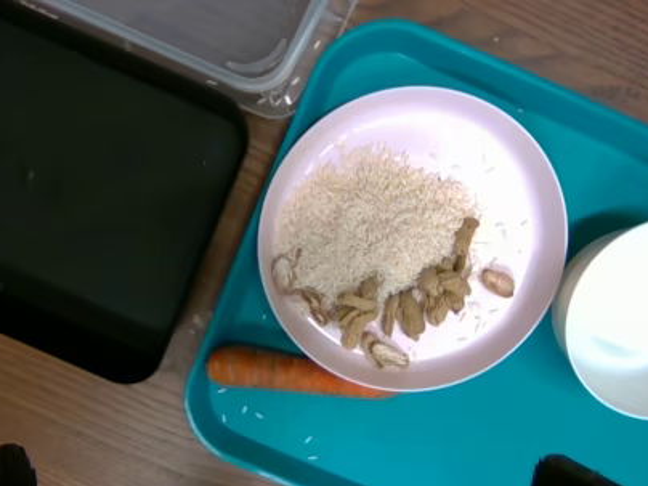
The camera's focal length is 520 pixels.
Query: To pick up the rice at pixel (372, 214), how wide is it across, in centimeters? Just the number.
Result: 10.6
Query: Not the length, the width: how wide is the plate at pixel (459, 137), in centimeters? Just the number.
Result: 18.8
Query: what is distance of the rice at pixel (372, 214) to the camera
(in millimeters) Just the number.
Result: 326
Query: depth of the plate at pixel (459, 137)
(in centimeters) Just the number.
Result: 31.3
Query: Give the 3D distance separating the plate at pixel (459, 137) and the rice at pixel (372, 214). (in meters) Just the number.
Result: 0.068
